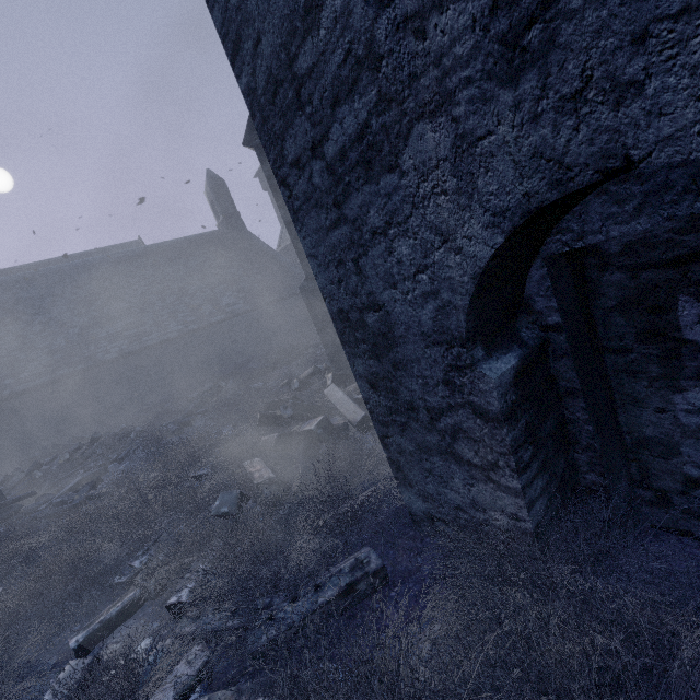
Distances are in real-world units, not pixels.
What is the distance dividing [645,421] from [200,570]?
3.27 m

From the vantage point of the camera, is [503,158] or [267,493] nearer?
[503,158]

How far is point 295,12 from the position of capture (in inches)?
65.0

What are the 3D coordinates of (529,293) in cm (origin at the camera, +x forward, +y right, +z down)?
(187, 96, -30)

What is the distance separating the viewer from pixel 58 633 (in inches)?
121

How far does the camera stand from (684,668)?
124cm

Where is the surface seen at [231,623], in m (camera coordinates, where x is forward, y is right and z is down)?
(2.31, -0.78, 1.81)

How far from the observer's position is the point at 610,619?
4.78ft

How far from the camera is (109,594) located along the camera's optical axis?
3256mm

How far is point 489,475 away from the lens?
73.6 inches

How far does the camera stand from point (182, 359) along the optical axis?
17.3m

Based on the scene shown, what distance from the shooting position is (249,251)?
23266mm

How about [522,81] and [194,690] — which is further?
[194,690]

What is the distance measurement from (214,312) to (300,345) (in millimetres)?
7101

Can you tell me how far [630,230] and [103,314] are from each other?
68.9 feet

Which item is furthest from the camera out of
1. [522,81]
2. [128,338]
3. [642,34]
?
[128,338]

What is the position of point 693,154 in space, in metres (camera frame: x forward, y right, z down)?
(0.86, 0.85, -0.48)

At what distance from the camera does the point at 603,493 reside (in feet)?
6.54

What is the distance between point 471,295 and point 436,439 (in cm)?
96

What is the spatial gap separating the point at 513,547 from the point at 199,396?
10.3 m

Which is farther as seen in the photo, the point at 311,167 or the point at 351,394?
the point at 351,394

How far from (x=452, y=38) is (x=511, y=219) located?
0.63m

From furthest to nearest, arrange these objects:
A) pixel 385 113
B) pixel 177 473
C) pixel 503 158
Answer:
pixel 177 473 > pixel 385 113 > pixel 503 158
